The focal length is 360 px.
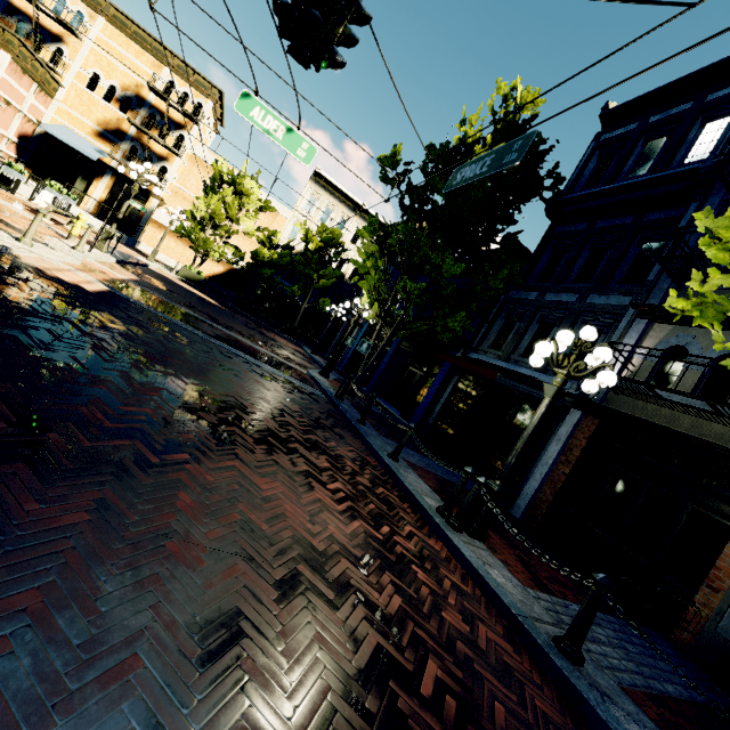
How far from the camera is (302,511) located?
3738 mm

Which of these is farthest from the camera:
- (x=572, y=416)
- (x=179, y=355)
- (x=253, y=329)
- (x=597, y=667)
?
(x=253, y=329)

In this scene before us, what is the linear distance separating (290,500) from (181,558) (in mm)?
1564

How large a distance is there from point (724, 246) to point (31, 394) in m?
6.68

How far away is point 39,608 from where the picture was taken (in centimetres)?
162

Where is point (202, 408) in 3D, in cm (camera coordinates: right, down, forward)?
(-216, 58, 486)

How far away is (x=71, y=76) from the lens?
2270 centimetres

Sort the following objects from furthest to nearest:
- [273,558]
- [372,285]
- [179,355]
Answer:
1. [372,285]
2. [179,355]
3. [273,558]

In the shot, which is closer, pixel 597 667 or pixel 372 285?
pixel 597 667

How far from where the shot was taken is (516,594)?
4352mm

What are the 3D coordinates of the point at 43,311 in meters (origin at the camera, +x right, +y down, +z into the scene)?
(-4.41, -0.73, 5.01)

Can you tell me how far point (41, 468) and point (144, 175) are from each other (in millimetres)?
15013

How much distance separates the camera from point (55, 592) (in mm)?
1716

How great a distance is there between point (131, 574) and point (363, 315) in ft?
40.8

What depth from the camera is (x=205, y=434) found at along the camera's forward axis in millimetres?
4195

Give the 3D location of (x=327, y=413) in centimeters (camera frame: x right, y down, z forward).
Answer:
(-92, 121, 909)

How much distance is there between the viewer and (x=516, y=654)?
3.42 metres

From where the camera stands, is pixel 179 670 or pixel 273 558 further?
pixel 273 558

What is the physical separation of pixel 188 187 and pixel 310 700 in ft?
110

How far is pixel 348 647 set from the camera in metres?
2.38

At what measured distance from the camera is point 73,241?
38.1ft

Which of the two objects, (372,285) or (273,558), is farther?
(372,285)

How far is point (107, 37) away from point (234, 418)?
31311mm
